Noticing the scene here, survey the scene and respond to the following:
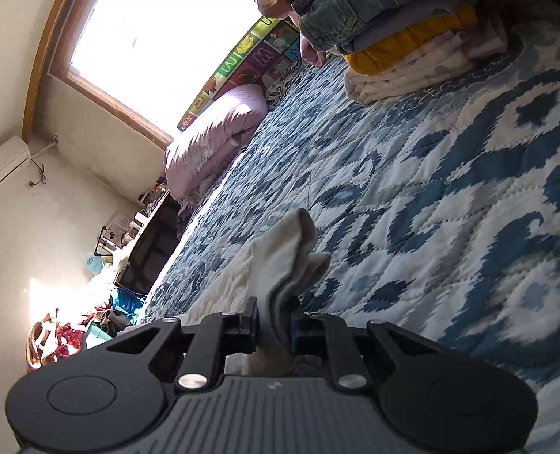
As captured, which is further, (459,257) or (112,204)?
(112,204)

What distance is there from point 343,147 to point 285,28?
4.425ft

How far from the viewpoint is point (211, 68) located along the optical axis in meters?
1.412

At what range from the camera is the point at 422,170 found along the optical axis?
0.621 feet

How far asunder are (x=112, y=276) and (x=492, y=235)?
1799 mm

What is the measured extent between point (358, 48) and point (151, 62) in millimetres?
1705

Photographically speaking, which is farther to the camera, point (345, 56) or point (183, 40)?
point (183, 40)

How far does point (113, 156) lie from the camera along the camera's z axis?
6.184ft

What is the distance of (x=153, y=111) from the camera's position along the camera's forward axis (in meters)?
1.611

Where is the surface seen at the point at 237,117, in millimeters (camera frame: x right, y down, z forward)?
(-188, -497, 1159)

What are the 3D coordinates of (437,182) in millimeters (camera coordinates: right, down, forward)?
(112, -32, 169)

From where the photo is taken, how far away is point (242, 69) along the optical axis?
1.404 m

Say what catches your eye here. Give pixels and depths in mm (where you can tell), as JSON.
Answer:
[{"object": "cream quilted garment", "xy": [221, 287]}, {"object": "bed", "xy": [440, 181], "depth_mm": 167}]

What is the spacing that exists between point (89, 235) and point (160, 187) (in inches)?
29.73

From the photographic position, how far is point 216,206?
867 millimetres

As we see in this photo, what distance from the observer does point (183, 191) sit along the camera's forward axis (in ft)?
4.275

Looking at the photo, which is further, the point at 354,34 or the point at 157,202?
the point at 157,202

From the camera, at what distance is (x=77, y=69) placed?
138.5 centimetres
